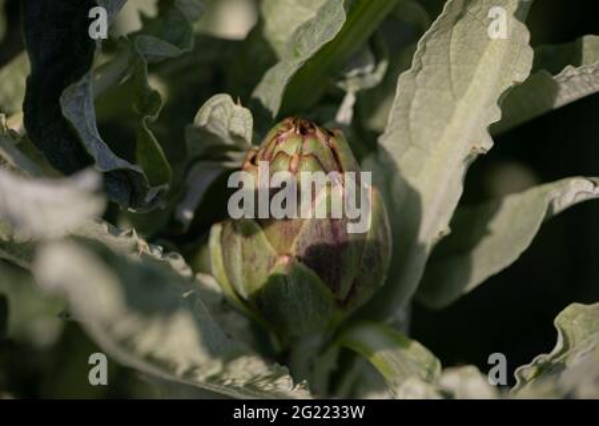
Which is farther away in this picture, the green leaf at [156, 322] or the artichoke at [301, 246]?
The artichoke

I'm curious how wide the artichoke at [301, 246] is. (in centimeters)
8.2 cm

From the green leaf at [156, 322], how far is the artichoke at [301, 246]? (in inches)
5.4 in

